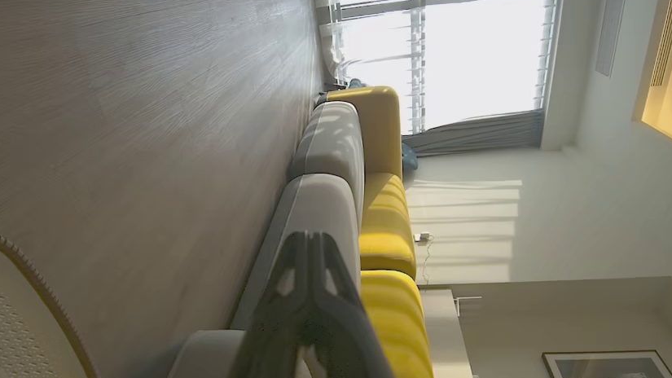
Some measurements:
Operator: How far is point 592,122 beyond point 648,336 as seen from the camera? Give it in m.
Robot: 1.21 m
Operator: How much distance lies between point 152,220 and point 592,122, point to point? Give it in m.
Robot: 4.14 m
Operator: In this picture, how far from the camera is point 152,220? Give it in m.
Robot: 0.84 m
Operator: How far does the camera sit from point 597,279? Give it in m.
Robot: 2.54 m
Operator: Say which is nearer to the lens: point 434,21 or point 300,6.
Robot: point 300,6
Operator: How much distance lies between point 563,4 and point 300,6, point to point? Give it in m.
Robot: 2.33 m
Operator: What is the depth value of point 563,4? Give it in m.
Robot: 3.50 m
